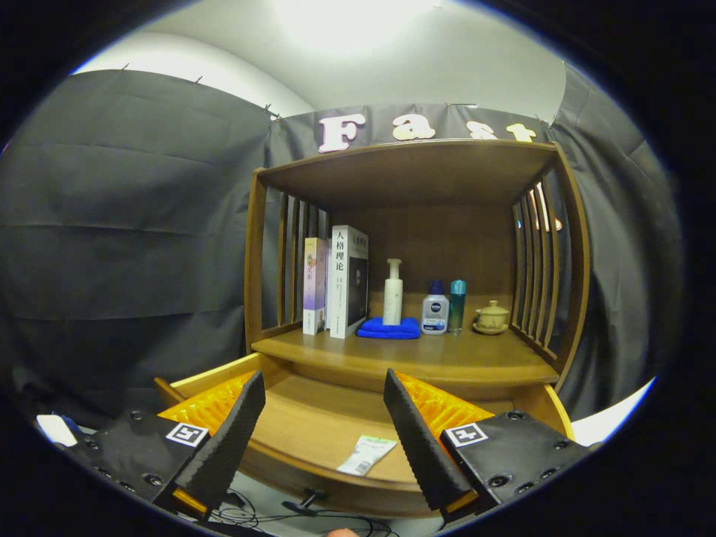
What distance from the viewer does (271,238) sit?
1.086 m

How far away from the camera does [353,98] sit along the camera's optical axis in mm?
2250

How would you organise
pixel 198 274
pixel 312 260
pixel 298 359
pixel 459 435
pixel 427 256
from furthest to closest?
1. pixel 198 274
2. pixel 427 256
3. pixel 312 260
4. pixel 298 359
5. pixel 459 435

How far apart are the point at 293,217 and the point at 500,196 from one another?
20.26 inches

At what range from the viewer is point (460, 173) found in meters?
0.416

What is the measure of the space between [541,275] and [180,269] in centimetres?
112.5

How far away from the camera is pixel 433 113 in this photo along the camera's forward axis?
1190mm

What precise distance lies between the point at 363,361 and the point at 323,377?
0.536 ft

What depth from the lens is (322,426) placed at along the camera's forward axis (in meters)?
0.307

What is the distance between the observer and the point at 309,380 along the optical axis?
1.541 ft

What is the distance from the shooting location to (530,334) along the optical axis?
39.8cm

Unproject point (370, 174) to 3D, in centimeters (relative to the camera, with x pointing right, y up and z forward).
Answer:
(2.8, 21.3, 45.0)

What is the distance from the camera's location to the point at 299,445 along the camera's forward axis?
0.251m

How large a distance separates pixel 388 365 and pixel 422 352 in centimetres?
9.2

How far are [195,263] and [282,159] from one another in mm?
865

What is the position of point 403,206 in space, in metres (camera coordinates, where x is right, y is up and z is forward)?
(0.132, 0.201, 0.673)

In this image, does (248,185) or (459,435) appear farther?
(248,185)

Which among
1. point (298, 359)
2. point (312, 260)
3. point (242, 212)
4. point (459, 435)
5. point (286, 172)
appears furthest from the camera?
point (242, 212)

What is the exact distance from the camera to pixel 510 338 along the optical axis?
0.442 m

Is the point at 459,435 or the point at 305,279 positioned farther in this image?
the point at 305,279

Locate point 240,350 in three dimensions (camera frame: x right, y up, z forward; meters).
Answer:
(-0.495, -0.400, 0.903)

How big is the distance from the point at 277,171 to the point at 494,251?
22.39 inches

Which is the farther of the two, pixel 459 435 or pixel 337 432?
pixel 337 432
